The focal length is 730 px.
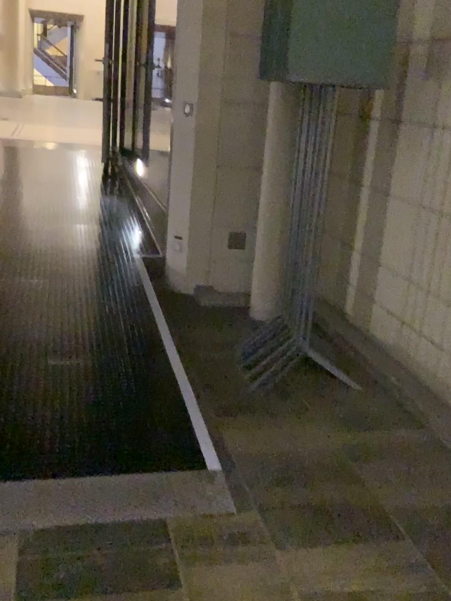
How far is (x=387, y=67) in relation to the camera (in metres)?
3.68

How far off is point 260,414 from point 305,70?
153cm

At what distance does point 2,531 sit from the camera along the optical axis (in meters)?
2.24

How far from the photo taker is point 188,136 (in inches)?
186

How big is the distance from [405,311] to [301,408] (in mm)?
940

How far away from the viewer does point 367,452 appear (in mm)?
2924

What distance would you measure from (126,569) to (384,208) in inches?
104

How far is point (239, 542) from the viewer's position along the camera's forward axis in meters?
2.28

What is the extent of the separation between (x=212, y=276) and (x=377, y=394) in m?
1.74

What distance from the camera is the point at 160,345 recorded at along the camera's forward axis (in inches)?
147

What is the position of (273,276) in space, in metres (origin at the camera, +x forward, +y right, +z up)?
(4.37, 0.29, 0.14)

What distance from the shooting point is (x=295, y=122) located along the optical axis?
412cm

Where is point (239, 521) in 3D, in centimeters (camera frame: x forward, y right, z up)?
(239, 5, -72)

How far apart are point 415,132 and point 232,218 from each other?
153 cm

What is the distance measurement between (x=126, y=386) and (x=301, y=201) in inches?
62.3

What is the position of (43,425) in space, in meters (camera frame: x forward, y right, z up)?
(2.84, -0.69, -0.48)

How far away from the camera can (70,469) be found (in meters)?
2.58

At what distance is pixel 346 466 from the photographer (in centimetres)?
281
